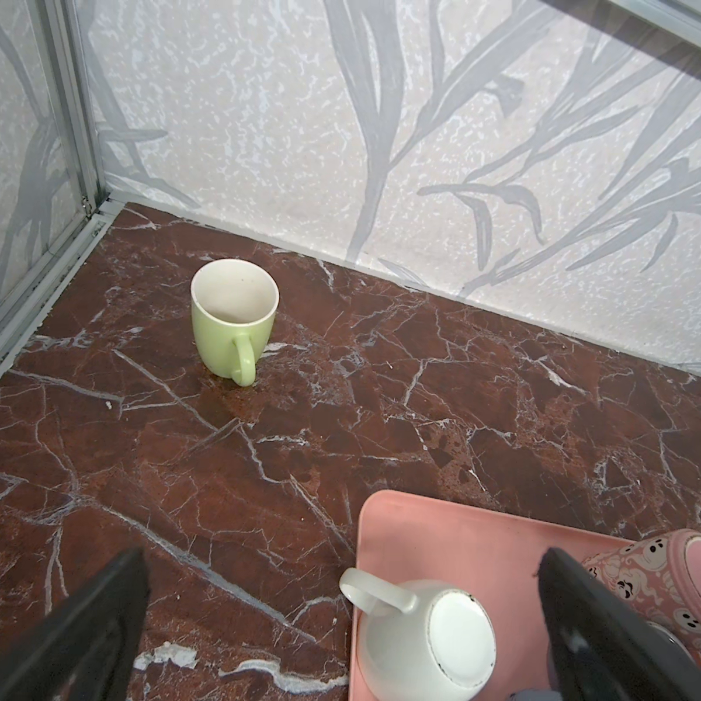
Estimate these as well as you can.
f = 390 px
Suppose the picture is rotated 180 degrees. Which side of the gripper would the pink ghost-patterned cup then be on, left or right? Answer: left
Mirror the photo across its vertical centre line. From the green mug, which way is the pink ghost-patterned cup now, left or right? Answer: left
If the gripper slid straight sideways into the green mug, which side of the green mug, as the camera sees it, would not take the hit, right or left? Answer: left
